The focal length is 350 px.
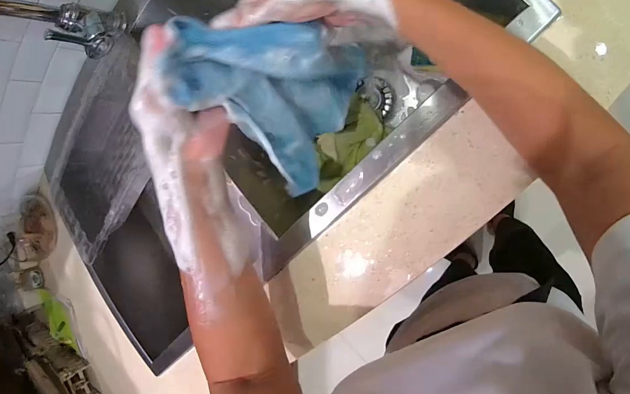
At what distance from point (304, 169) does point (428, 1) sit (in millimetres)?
210

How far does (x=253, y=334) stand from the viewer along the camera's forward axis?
0.284m

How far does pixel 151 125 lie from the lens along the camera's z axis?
0.762 feet

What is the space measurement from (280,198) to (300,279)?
180mm

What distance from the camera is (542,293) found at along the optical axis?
31.8 centimetres

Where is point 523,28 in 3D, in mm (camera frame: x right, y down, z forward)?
(189, -157, 251)

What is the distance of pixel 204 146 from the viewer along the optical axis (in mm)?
259

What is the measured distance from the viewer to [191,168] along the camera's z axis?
10.13 inches

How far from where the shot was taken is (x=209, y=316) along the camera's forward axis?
0.276 metres

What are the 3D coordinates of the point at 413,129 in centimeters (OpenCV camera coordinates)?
(9.1, -6.3, 31.0)

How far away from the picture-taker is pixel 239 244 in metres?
0.290

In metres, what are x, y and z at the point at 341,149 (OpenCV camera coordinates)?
(0.037, -0.067, 0.487)

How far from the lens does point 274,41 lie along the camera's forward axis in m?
0.244

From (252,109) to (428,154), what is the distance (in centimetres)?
16.4

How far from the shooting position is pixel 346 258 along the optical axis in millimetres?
354
